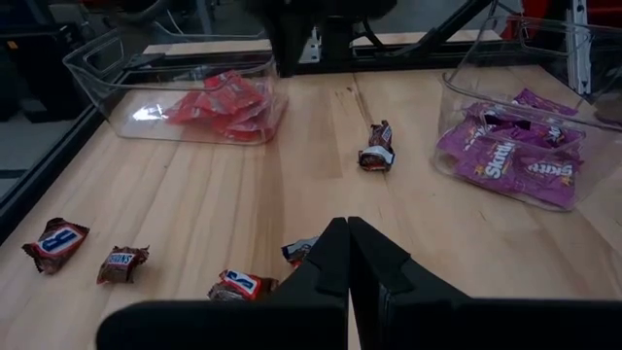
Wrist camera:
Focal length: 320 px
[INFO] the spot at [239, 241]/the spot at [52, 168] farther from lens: The spot at [52, 168].
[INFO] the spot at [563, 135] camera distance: 28.1 cm.
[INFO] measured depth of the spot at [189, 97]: 44.4 cm.
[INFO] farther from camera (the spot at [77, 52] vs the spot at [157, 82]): The spot at [157, 82].
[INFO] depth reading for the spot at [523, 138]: 32.4 cm.
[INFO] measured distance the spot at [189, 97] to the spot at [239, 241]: 25.1 cm.
